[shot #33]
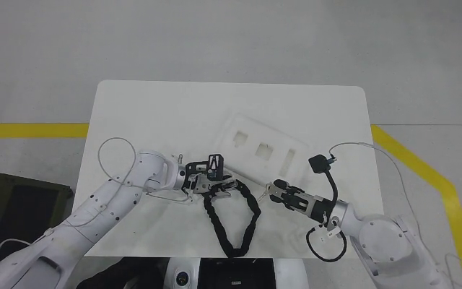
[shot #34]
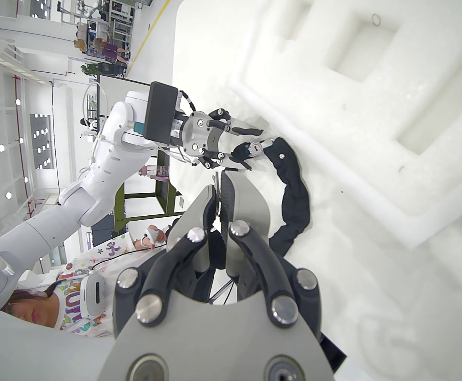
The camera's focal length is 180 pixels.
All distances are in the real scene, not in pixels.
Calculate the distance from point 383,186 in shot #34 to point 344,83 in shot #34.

It's about 3.8 inches.

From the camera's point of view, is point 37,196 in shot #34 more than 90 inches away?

yes

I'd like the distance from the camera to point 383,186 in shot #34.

That's 5.5 inches.

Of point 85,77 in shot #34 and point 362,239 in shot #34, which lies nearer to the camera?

Point 362,239 in shot #34, it seems.

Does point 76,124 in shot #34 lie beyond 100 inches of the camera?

yes

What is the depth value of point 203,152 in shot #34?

Roughly 11.2 inches from the viewpoint.

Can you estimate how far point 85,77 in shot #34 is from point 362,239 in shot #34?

It comes to 293.2 inches.

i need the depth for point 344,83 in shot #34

6.2 inches, roughly.

